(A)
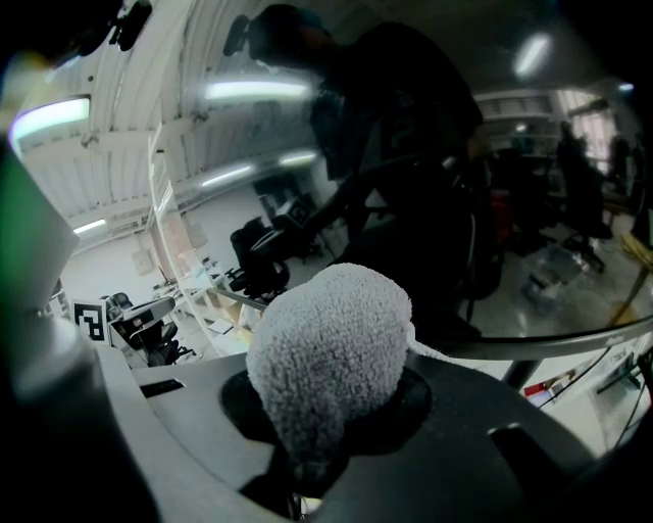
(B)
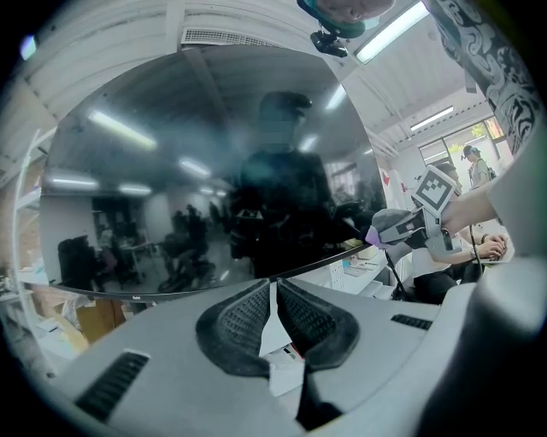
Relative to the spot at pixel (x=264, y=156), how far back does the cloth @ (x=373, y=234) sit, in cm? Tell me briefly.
6.6 cm more distance.
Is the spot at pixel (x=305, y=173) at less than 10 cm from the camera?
No
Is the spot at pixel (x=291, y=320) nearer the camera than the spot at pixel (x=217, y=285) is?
Yes
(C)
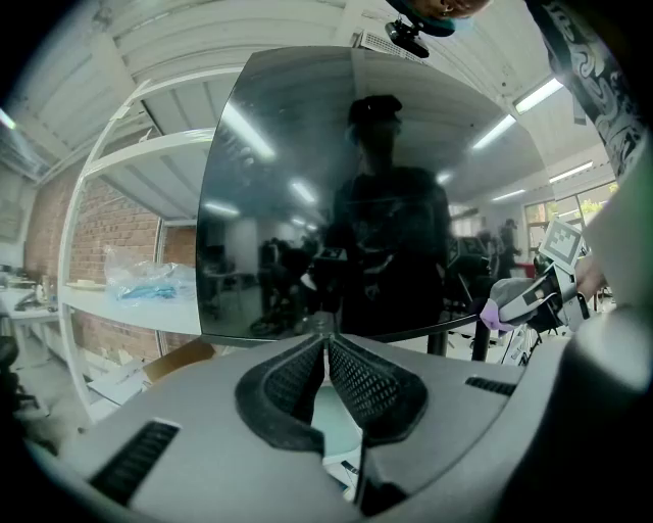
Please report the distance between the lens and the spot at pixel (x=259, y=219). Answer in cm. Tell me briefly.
It's about 19.4 cm away.
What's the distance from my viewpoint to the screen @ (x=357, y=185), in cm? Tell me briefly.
Its depth is about 19.5 cm.
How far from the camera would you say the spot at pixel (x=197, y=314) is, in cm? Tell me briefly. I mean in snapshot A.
The camera is 80.6 cm from the spot at pixel (x=197, y=314).
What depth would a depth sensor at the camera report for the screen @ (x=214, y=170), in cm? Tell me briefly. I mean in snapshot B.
The screen @ (x=214, y=170) sits about 16.8 cm away.
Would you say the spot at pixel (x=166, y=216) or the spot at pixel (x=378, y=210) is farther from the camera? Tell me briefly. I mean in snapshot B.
The spot at pixel (x=378, y=210), it's more distant.
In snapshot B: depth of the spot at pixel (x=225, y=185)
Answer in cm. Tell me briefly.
17.4 cm or so.
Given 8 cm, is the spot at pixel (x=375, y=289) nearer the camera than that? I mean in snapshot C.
No
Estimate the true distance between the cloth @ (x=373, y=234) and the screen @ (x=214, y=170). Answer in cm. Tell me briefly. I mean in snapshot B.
Somewhere around 35.9 cm.
